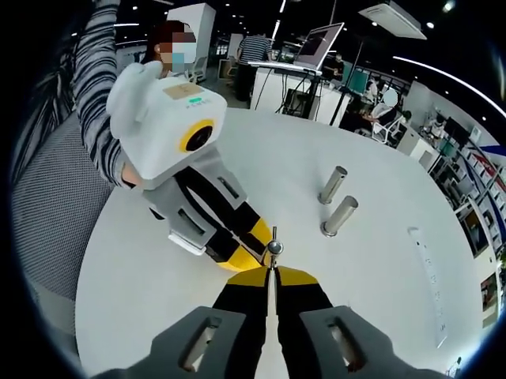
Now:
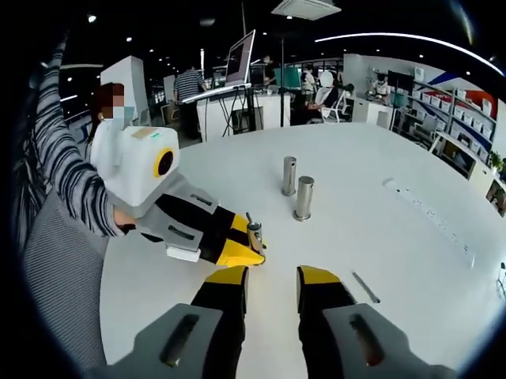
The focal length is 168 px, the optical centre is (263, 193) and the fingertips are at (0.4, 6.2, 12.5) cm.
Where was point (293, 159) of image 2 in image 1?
[344, 172]
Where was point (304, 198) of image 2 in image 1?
[341, 217]
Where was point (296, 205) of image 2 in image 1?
[329, 219]
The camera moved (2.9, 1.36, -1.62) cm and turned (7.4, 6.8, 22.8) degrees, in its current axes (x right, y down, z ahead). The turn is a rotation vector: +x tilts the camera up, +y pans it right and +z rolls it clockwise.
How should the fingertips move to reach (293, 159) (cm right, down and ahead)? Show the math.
In image 1: (344, 172)
Lens distortion: too large to triangulate
Depth ≈ 25.1 cm
Right of the camera = (x - centre x) * depth / focal length = (293 - 263) * 25.1 / 168 = 4.5 cm
Down from the camera = (y - centre y) * depth / focal length = (159 - 193) * 25.1 / 168 = -5.1 cm
From the fingertips = (right, down, depth) - fingertips = (4.5, -5.1, 25.1) - (0.4, 6.2, 12.5) = (4.1, -11.3, 12.6) cm
Would closing now pinch that exact spot? no
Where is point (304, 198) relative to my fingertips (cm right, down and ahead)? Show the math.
In image 1: (341, 217)
Lens distortion: too large to triangulate
Depth ≈ 21.4 cm
Right of the camera = (x - centre x) * depth / focal length = (304 - 263) * 21.4 / 168 = 5.2 cm
Down from the camera = (y - centre y) * depth / focal length = (198 - 193) * 21.4 / 168 = 0.6 cm
From the fingertips = (right, down, depth) - fingertips = (5.2, 0.6, 21.4) - (0.4, 6.2, 12.5) = (4.8, -5.6, 8.9) cm
Would closing now pinch that exact spot? no
